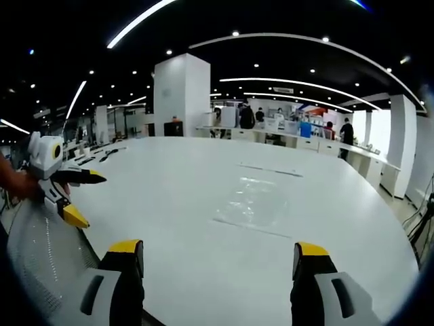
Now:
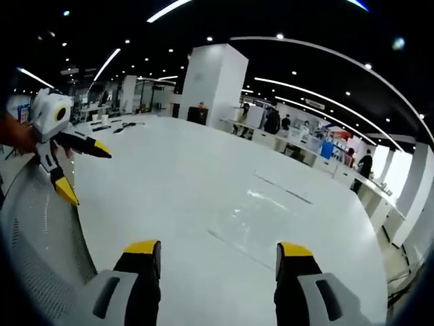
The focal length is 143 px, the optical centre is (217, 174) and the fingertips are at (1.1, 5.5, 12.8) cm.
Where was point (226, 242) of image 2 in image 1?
[234, 224]
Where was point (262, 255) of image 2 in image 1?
[271, 227]
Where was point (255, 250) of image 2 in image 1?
[264, 224]
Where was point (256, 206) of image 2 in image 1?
[251, 190]
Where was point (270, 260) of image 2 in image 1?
[281, 229]
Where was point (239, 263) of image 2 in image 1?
[252, 239]
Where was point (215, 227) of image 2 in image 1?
[218, 215]
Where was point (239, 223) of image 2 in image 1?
[240, 207]
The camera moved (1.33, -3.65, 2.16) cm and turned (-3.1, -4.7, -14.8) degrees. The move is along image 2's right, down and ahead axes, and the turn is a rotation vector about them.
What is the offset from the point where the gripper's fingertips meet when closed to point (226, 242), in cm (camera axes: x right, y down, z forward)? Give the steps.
Match in image 1: (234, 224)
Lens distortion: too large to triangulate
Depth: about 25.3 cm
Right of the camera: about 1.8 cm
Down from the camera: about 13.1 cm
From the fingertips = (right, down, depth) - fingertips = (1.8, 13.1, 25.3) - (1.1, 5.5, 12.8) = (0.7, 7.6, 12.5) cm
Would closing now pinch that exact spot? no
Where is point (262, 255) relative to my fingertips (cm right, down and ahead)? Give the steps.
Match in image 1: (271, 227)
Lens distortion: too large to triangulate
Depth: about 23.6 cm
Right of the camera: about 8.6 cm
Down from the camera: about 15.5 cm
From the fingertips = (right, down, depth) - fingertips = (8.6, 15.5, 23.6) - (1.1, 5.5, 12.8) = (7.5, 10.0, 10.8) cm
Would closing now pinch that exact spot? no
